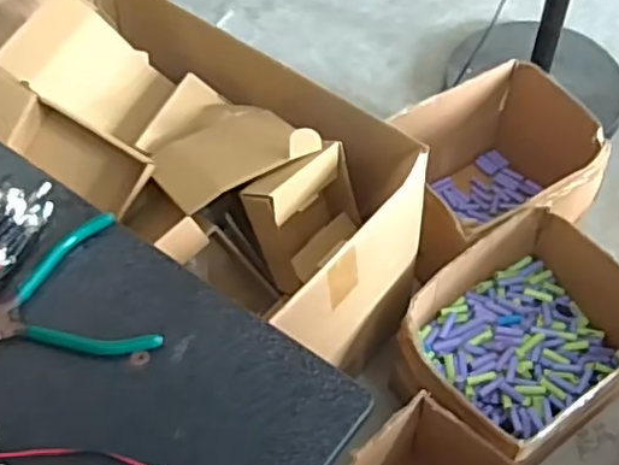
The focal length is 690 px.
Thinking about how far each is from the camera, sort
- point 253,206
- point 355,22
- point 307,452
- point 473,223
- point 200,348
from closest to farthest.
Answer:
point 307,452 → point 200,348 → point 253,206 → point 473,223 → point 355,22

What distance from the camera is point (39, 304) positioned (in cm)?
49.0

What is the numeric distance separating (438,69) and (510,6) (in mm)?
395

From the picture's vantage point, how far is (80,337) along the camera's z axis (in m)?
0.469

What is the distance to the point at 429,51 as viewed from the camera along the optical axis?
1.830 meters

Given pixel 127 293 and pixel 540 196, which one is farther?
pixel 540 196

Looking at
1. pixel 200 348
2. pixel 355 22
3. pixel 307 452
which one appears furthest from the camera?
pixel 355 22

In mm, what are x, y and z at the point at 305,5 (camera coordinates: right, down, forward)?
(-4, -615, 1978)

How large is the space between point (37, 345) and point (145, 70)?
0.777 metres

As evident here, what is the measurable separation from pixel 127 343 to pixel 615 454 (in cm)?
100.2

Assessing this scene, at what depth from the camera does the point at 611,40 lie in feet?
5.922

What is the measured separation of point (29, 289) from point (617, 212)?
1.320m

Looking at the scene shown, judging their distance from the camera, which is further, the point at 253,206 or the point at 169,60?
the point at 169,60

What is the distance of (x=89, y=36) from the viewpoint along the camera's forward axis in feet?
3.738

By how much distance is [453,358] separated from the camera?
1.135m

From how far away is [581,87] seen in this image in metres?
1.624

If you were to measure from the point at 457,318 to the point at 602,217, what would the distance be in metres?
0.548

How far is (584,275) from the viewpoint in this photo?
3.784 ft

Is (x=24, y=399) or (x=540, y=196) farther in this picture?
(x=540, y=196)

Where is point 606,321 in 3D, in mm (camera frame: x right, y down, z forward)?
(527, 155, 1160)

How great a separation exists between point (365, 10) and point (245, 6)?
1.068 ft

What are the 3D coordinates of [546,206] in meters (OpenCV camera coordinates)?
(0.403, -0.045, 1.143)

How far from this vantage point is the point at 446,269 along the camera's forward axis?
1093mm
